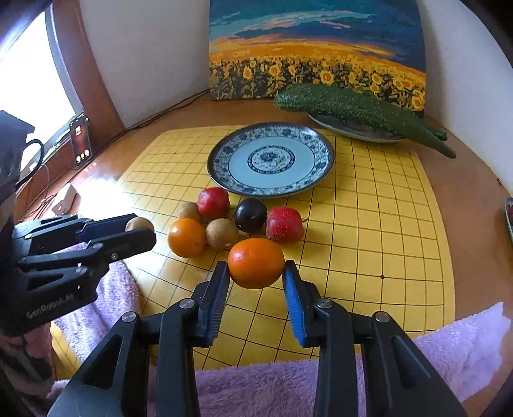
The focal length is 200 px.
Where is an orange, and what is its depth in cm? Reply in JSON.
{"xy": [256, 263], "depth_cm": 10.9}
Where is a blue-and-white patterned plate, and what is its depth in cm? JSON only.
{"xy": [316, 157], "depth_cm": 22.3}
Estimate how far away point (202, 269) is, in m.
0.16
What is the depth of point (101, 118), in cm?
38.7
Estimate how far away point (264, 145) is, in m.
0.25
